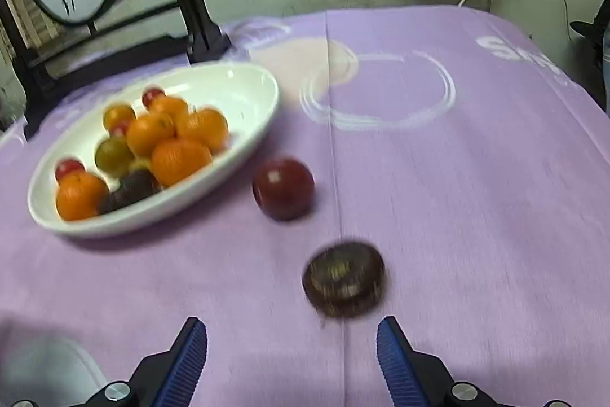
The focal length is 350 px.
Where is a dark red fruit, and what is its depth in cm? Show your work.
Pixel: (283, 183)
Opposite edges: (252, 189), (314, 189)
Apparent size = 314 - 252 = 62 px
Actual size ~ 3.7 cm
Distance from the camera = focal length * actual size / apparent size = 350 * 3.7 / 62 = 20.9 cm
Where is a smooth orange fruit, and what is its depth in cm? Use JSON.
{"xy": [176, 160], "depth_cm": 22.1}
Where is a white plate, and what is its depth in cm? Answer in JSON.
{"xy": [242, 91], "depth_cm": 32.4}
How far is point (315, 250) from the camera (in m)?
0.202
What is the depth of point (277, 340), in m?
0.170
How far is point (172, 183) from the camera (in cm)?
22.4
